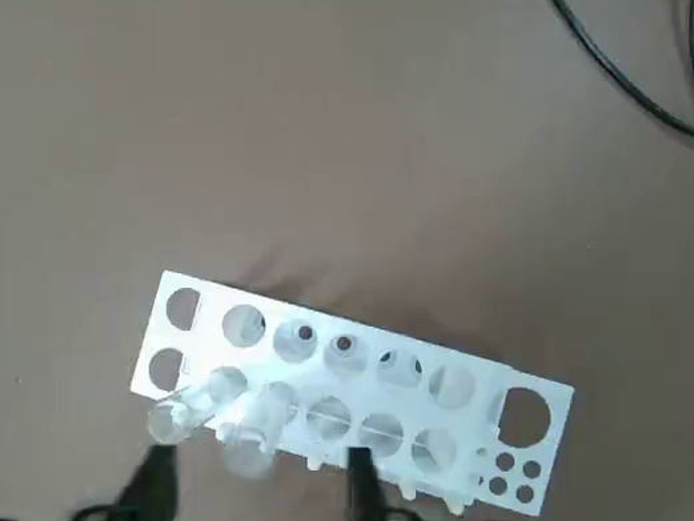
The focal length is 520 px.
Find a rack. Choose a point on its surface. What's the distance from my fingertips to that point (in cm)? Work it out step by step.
Where the fingertips would meet: pixel (262, 469), depth: about 15.6 cm
Rack: pixel (347, 395), depth: about 26.9 cm
Forward = object depth - fingertip depth = 26.9 - 15.6 = 11.3 cm
Right of the fingertips: about 3.8 cm
Down from the fingertips: about -0.2 cm
Distance = sqrt(forward^2 + right^2 + down^2) = sqrt(11.3^2 + 3.8^2 + (-0.2)^2) = 11.9 cm
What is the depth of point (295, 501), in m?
0.366
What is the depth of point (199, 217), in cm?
37.6
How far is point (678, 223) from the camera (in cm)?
34.8
